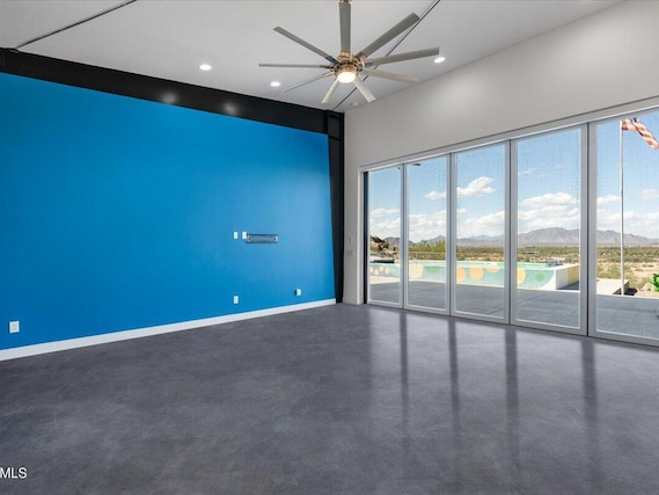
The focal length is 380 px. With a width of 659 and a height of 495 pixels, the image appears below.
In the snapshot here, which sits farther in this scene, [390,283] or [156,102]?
[390,283]

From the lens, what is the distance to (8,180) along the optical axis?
4441 millimetres

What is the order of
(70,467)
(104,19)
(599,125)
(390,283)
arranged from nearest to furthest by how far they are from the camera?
(70,467) < (104,19) < (599,125) < (390,283)

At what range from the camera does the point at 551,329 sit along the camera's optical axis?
215 inches

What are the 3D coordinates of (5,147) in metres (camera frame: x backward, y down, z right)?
(-4.42, -1.20, -3.91)

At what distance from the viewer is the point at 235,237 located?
6449mm

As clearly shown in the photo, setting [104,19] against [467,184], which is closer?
[104,19]

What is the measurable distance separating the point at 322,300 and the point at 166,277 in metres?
3.18

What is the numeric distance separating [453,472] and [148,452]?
1.82 meters

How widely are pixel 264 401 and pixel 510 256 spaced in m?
4.45

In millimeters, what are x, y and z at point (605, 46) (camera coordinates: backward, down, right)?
(-4751, -2427, 3331)

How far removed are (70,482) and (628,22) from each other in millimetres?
6746

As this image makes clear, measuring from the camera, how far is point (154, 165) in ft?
18.4

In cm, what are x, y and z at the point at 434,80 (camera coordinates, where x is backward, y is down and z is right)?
(-651, -282, 177)

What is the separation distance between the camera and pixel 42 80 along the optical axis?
4.74 meters

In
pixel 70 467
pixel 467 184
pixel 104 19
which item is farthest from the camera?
pixel 467 184

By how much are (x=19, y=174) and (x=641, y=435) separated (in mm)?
6518

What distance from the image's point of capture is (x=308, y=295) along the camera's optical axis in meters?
7.50

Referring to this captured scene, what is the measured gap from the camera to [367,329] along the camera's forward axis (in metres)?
5.62

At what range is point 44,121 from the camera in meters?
4.70

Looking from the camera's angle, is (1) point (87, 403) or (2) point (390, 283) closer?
(1) point (87, 403)

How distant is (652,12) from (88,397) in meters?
7.01

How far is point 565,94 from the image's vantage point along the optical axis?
5.13 meters
